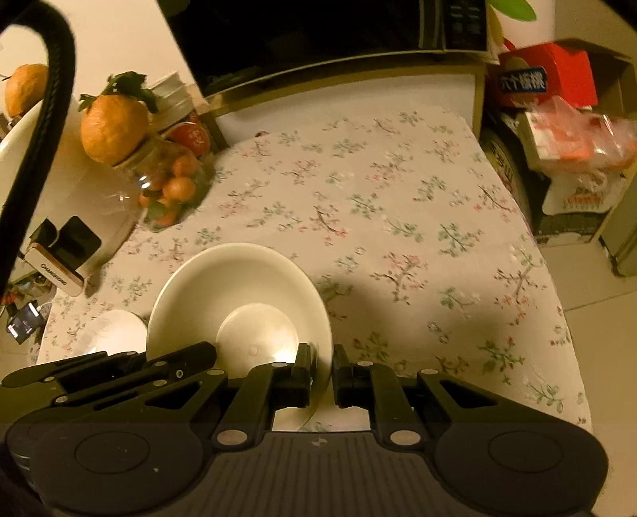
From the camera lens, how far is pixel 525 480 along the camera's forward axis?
0.116 ft

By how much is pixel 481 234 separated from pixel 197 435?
1.027 ft

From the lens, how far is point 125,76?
0.246 m

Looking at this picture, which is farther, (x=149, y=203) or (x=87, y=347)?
(x=149, y=203)

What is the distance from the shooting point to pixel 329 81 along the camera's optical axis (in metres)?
0.404

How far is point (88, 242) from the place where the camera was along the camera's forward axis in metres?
0.364

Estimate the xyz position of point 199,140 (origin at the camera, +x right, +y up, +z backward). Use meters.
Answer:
(-0.206, 0.237, -0.431)

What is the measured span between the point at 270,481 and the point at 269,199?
0.370m

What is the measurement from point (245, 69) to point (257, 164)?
0.510 ft

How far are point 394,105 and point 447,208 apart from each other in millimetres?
253

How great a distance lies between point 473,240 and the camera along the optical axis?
0.918 ft

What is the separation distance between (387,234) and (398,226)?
1.7 cm

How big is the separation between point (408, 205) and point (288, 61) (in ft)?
0.885

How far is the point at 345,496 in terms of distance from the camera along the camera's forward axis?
4.0 centimetres

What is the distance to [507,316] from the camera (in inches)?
9.09

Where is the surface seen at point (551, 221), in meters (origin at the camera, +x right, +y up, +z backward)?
(0.516, 0.132, -0.503)

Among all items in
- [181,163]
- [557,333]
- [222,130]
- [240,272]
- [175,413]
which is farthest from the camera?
[222,130]

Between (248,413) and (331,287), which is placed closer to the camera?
(248,413)

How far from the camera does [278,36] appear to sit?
0.298 m

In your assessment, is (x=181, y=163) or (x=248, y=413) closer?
(x=248, y=413)

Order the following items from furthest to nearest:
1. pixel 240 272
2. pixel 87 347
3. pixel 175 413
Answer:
1. pixel 87 347
2. pixel 240 272
3. pixel 175 413

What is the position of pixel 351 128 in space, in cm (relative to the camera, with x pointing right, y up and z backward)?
(4.9, 24.7, -43.2)

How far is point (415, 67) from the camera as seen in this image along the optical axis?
14.69 inches
